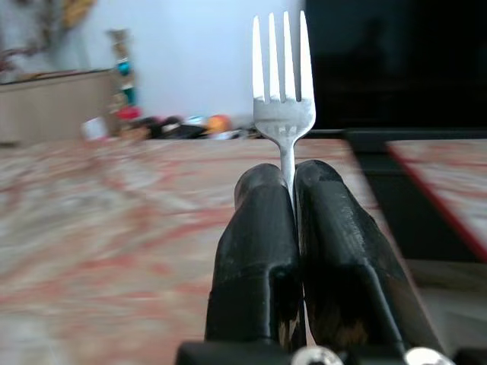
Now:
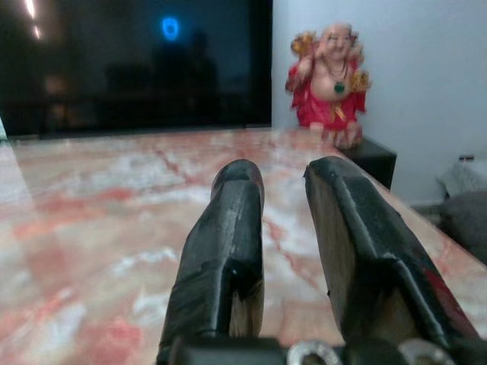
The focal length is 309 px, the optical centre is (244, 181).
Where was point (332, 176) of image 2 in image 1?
on the gripper
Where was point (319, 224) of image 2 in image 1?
on the gripper
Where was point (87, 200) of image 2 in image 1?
hidden
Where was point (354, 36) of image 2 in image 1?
out of view
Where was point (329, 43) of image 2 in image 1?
out of view
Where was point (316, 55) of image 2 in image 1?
out of view
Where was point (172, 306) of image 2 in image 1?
on the gripper
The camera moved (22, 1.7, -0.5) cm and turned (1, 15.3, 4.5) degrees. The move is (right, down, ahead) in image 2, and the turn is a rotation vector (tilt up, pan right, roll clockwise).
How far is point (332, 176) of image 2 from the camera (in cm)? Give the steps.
In image 1: it moves with the camera, so can't triangulate
Depth by eye ≈ 8.0 cm
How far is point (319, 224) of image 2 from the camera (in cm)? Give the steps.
In image 1: it moves with the camera, so can't triangulate
Depth by eye ≈ 8.8 cm
